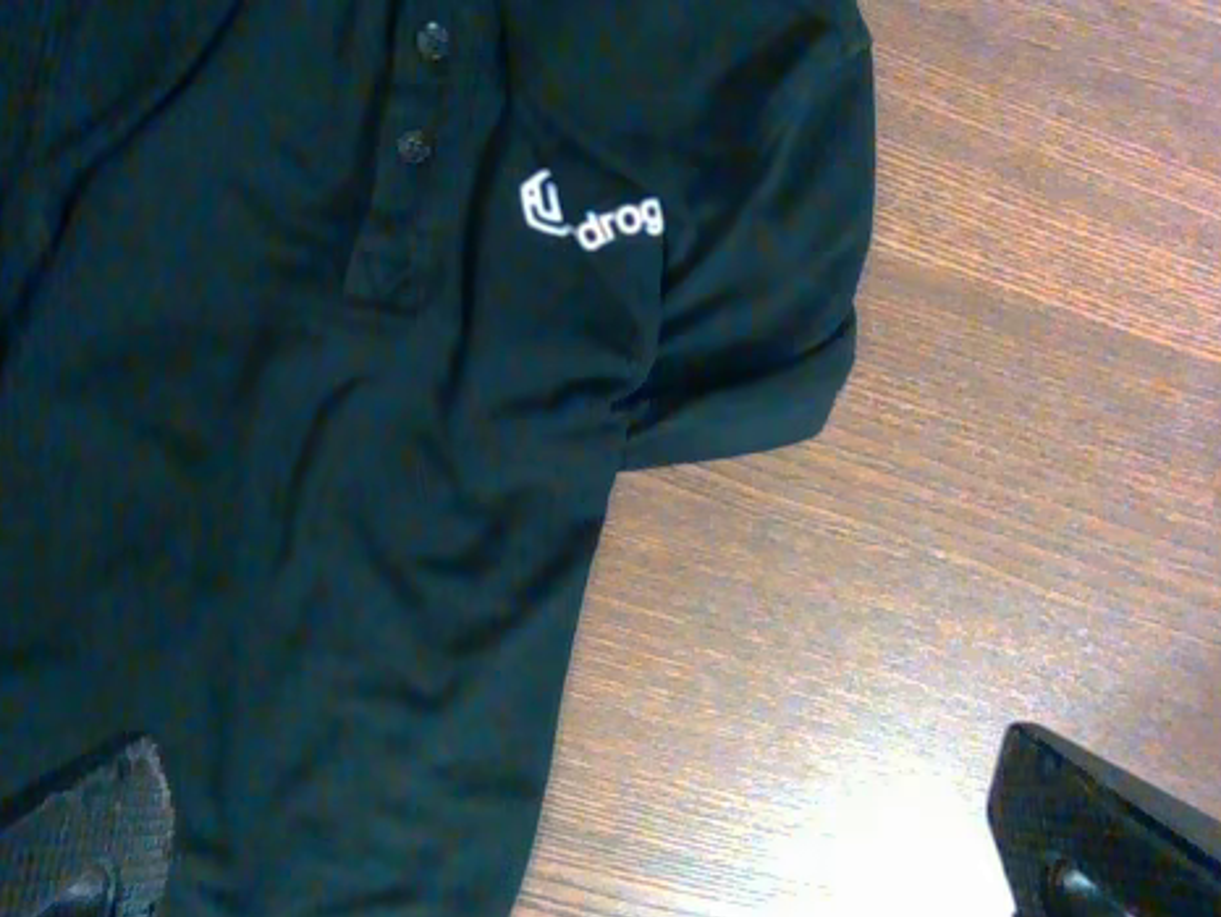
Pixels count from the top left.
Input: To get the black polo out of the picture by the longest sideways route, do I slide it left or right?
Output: Right.
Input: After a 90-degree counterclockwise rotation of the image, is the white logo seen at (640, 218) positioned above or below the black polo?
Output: Above.
